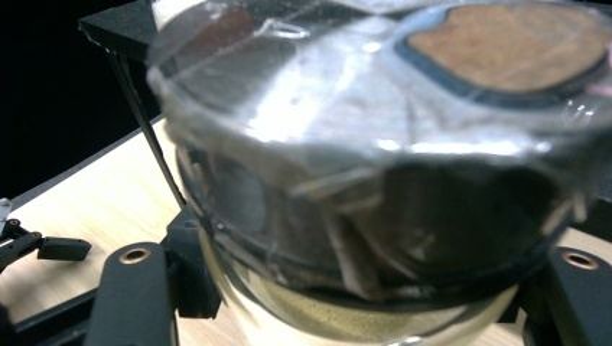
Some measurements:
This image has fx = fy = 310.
Q1. Could you check which is nearer to the camera, the spot at pixel <55, 192> or the spot at pixel <120, 75>?
A1. the spot at pixel <120, 75>

Q2. How much distance separates the camera from the spot at pixel <140, 170>?
A2. 17 inches

Q3. Is the spot at pixel <178, 209> located more distant from the camera compared to the spot at pixel <119, 30>?
A3. yes

Q4. From where this photo was taken, how far away is the spot at pixel <25, 312>?
A4. 12 inches

Q5. How far apart are the spot at pixel <55, 192> and the spot at pixel <140, 170> in real space, point to point?
A5. 4 inches

